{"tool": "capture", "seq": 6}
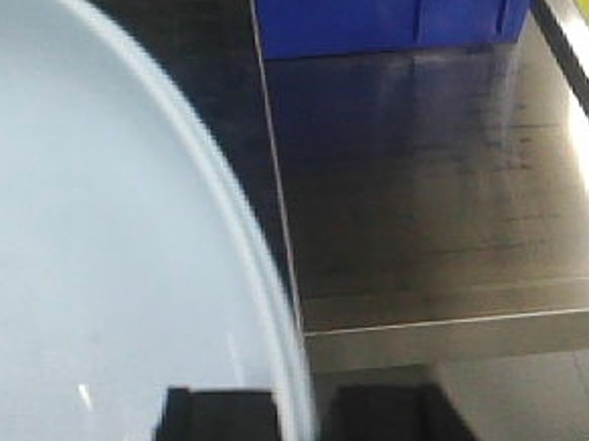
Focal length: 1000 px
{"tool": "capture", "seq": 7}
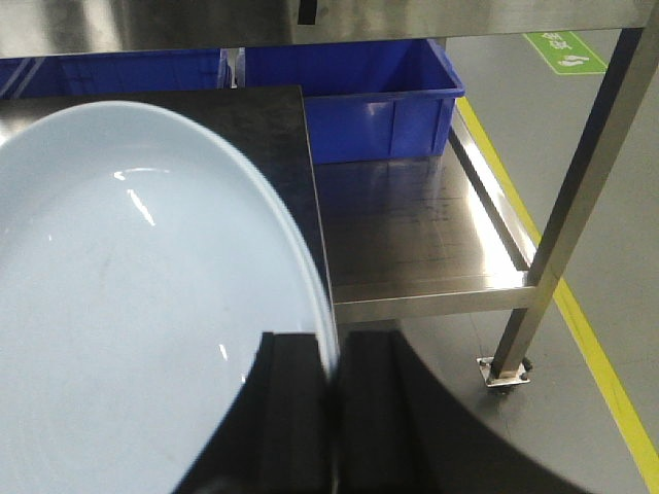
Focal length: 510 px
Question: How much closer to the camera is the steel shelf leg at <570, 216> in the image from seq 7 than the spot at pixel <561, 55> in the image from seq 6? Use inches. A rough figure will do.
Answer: 14 in

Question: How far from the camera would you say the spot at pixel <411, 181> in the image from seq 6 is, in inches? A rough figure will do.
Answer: 40 in

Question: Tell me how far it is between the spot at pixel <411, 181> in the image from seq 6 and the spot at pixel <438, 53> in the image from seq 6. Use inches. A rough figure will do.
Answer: 9 in

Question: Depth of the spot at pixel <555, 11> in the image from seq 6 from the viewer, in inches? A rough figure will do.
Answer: 47 in

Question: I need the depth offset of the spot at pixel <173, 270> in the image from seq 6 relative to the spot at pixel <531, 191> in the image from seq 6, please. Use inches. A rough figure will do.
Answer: -33 in

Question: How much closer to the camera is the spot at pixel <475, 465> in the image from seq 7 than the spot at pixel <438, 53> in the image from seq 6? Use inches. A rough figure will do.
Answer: 43 in

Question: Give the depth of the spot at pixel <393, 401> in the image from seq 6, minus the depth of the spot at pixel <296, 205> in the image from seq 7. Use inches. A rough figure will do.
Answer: -12 in

